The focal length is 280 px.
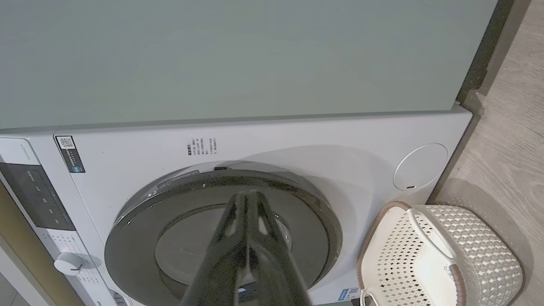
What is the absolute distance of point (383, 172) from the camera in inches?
20.75

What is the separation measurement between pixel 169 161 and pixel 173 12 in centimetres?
21.2

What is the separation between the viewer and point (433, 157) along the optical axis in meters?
0.54

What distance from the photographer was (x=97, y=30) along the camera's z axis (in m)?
0.31

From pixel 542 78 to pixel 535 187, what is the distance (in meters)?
0.16

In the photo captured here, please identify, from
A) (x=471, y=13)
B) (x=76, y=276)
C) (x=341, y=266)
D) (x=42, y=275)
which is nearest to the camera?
(x=471, y=13)

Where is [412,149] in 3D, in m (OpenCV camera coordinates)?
(0.254, -0.005, 0.513)

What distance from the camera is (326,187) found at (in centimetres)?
51.8

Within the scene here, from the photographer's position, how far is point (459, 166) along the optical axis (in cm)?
56.4

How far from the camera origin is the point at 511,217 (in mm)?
464

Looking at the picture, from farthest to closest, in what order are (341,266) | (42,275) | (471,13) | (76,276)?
(341,266) > (76,276) > (42,275) > (471,13)

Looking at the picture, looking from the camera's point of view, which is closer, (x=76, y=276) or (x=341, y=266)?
(x=76, y=276)

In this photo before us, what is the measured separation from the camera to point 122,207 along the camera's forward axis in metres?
0.45

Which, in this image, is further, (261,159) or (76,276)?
(76,276)

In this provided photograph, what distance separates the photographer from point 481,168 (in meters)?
0.52

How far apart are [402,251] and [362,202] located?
20.0cm

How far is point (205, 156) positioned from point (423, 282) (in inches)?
23.58

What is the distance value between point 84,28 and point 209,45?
0.480 ft

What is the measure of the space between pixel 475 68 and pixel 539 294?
371mm

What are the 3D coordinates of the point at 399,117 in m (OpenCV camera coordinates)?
(0.212, -0.059, 0.472)

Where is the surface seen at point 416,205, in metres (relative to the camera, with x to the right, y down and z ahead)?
(0.260, 0.096, 0.505)

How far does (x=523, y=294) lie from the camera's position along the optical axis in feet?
1.44

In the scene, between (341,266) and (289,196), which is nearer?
(289,196)
